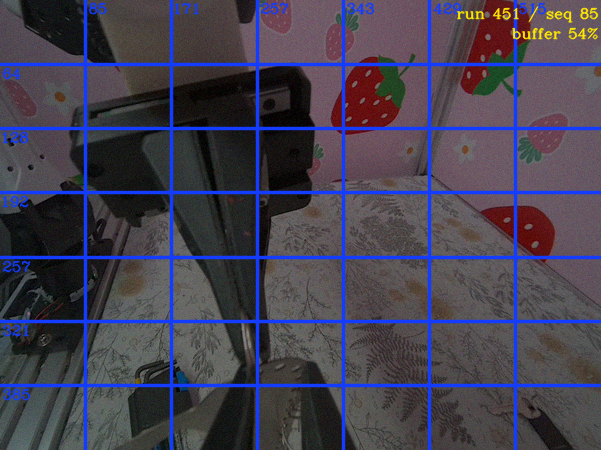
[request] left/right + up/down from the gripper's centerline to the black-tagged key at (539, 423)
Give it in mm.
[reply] right: 279, down: 247
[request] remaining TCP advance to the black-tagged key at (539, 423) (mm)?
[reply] 125
